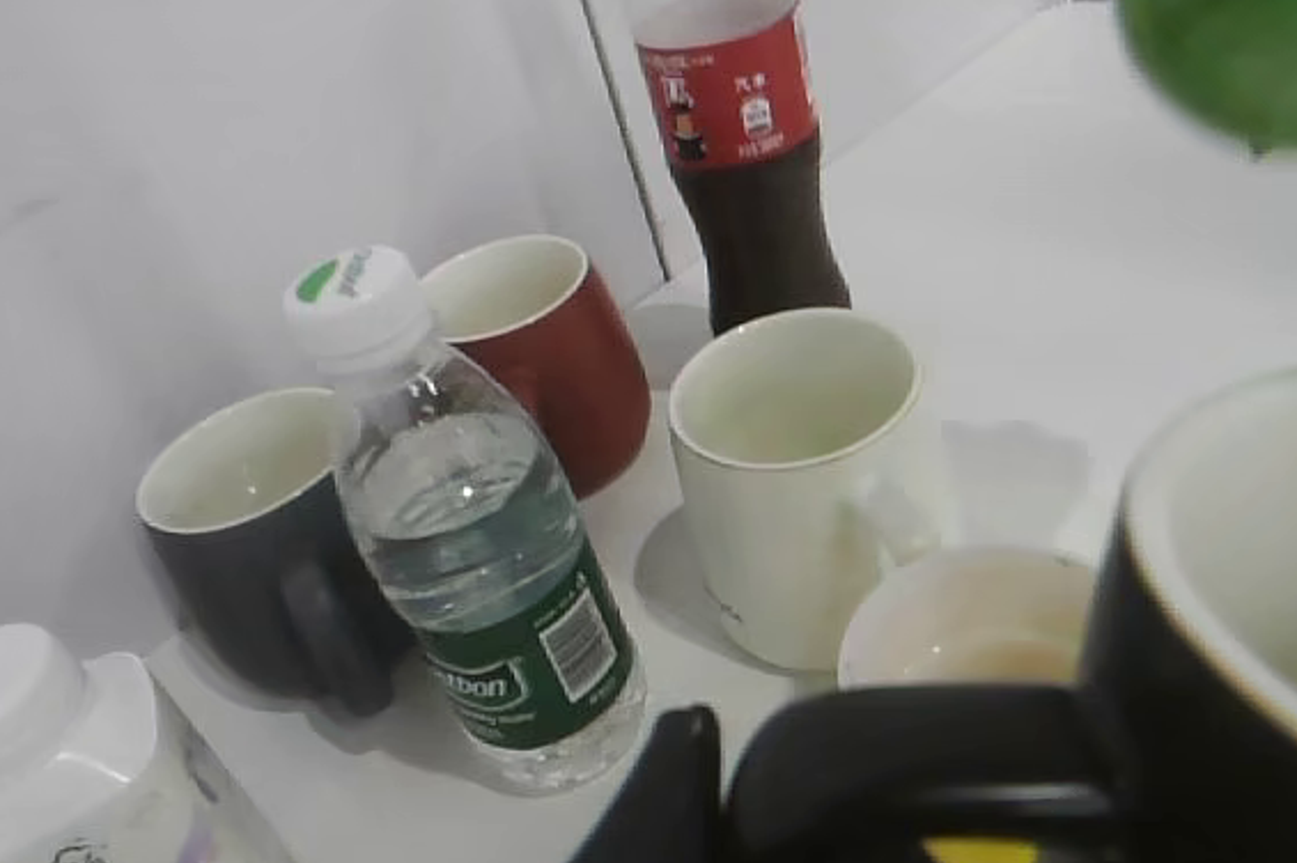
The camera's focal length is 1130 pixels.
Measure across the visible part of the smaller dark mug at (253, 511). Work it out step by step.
True size ≈ 11.3 cm
Opposite edges: (221, 409), (312, 700)
Size in pixels = √((312 − 221)² + (700 − 409)²) = 305 px
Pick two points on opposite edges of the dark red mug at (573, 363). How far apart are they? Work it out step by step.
True size ≈ 11.0 cm
Opposite edges: (473, 248), (643, 444)
Size in pixels = √((643 − 473)² + (444 − 248)²) = 259 px
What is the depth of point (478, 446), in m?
0.29
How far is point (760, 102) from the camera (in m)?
0.40
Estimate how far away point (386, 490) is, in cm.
28.6
